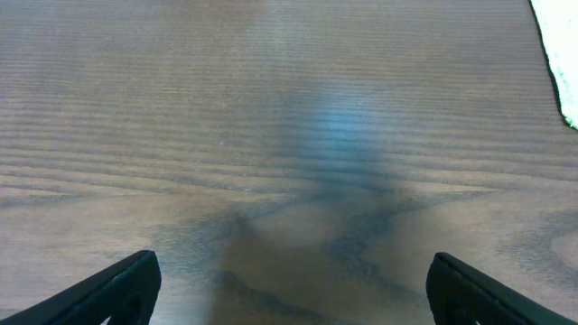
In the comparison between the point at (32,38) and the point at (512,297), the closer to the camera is the point at (512,297).
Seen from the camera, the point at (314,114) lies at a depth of 20.5 cm.
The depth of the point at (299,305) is 15.4 cm.
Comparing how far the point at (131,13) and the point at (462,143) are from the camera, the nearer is the point at (462,143).
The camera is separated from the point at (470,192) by 18.2 cm.
